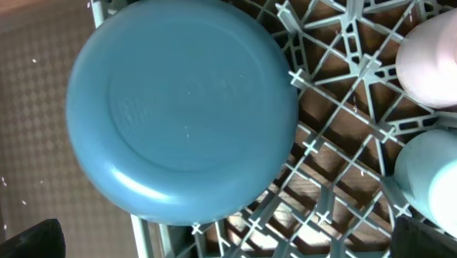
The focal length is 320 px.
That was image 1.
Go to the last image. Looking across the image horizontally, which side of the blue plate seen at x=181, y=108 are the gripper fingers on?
Right.
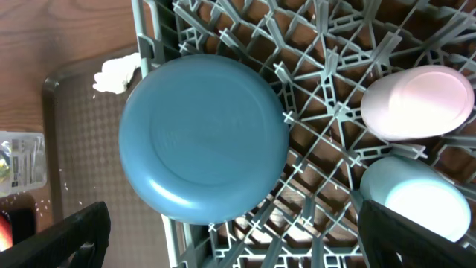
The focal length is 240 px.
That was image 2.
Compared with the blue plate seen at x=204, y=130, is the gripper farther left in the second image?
No.
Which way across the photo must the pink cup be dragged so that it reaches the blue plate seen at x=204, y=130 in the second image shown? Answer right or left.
Left.
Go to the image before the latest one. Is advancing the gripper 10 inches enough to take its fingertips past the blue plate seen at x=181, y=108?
Yes.
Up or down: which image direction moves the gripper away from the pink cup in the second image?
Down.
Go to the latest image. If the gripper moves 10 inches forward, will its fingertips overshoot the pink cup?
Yes.
